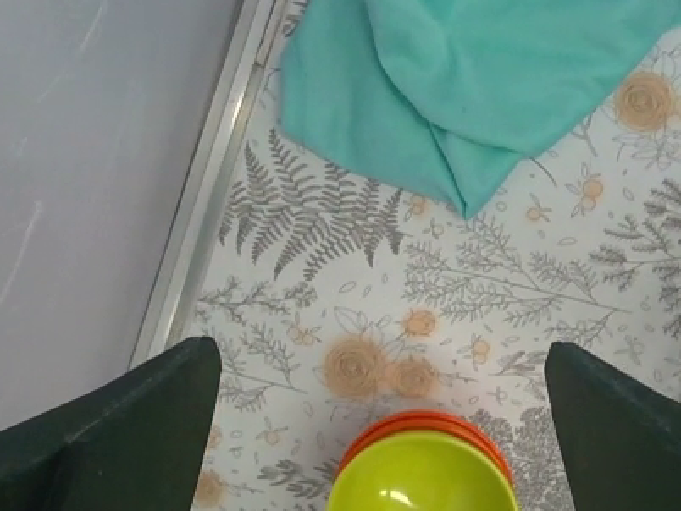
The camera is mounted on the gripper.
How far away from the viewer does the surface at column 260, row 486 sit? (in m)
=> 0.476 meters
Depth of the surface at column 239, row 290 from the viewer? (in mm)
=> 469 millimeters
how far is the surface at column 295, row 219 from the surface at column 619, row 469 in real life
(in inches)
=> 14.7 inches
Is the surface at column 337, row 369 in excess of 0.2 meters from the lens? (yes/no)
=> yes
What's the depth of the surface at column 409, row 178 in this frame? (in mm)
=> 438 millimeters
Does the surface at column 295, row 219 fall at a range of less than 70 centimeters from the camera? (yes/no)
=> yes
